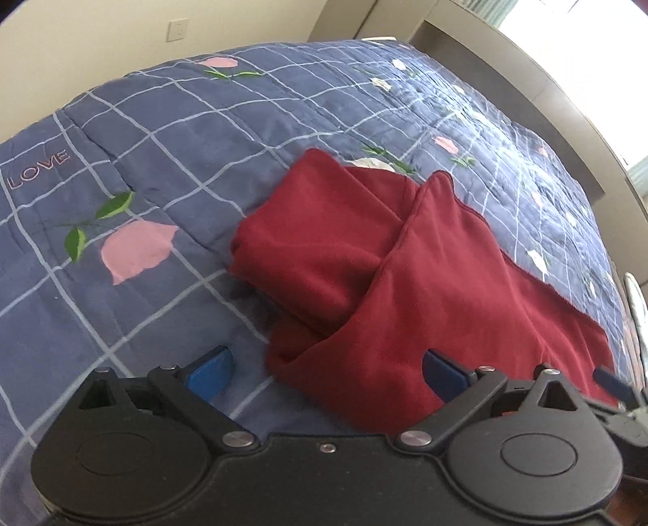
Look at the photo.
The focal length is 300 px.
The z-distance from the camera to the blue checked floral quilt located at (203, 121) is 0.22 m.
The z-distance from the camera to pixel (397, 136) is 0.35 m.
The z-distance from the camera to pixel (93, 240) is 0.14 m.
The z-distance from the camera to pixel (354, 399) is 0.15 m.
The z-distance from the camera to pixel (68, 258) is 0.13 m.
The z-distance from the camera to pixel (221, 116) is 0.23 m.
